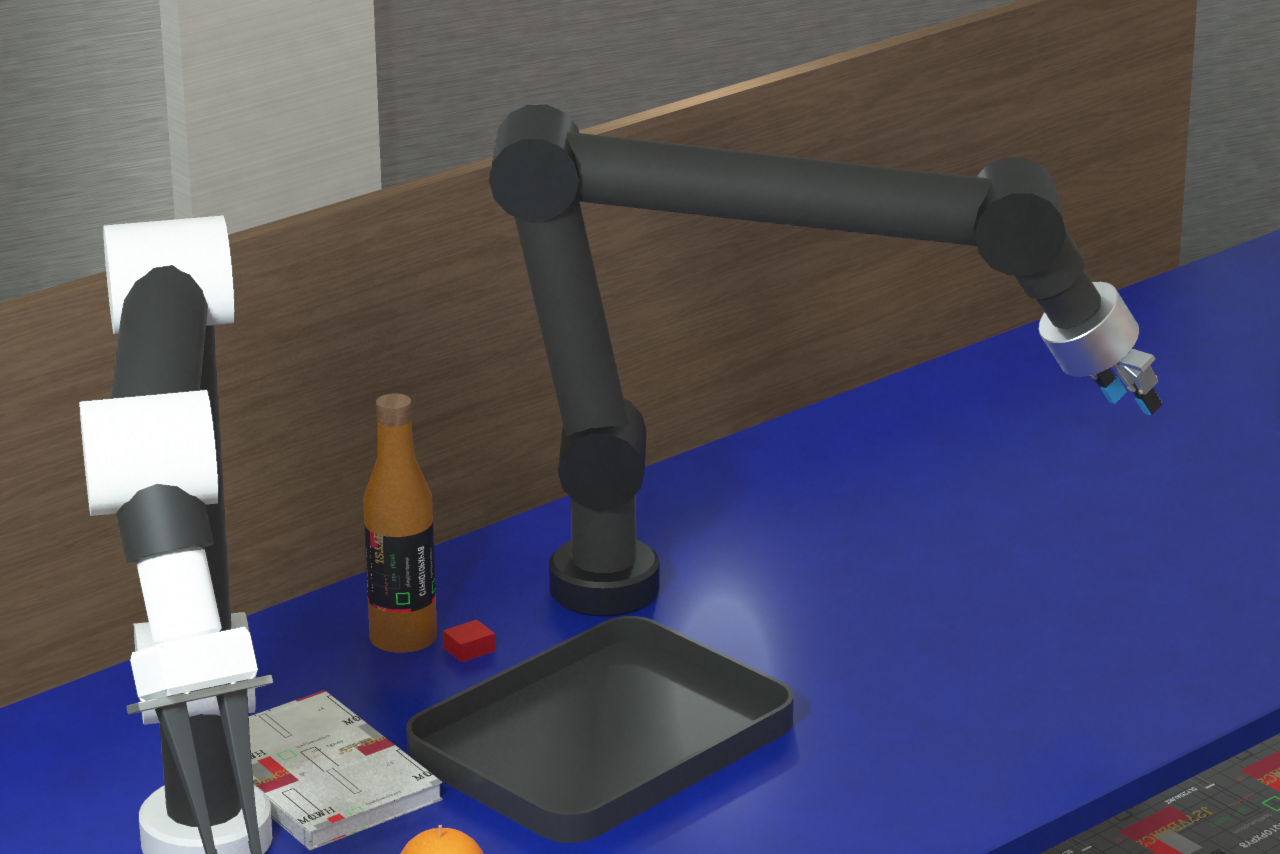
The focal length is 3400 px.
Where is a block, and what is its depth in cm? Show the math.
Pixel: (469, 640)
Edges: (444, 648), (492, 633)
Size in pixels = sqrt((492 - 444)**2 + (648 - 633)**2) = 50 px
Real size ~ 4.4 cm
Depth = focal length * real size / size in pixels = 3400 * 4.4 / 50 = 299.2 cm
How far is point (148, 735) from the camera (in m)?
2.871
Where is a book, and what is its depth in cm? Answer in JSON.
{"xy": [332, 771], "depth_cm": 278.5}
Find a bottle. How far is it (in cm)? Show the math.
Pixel: (399, 537)
Edges: (364, 524), (432, 521)
Size in pixels = sqrt((432 - 364)**2 + (524 - 521)**2) = 68 px
Real size ~ 5.9 cm
Depth = focal length * real size / size in pixels = 3400 * 5.9 / 68 = 295.0 cm
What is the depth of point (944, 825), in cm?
273.7
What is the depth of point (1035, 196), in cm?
283.6
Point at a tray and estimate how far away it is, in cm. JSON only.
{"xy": [599, 727], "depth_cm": 287.2}
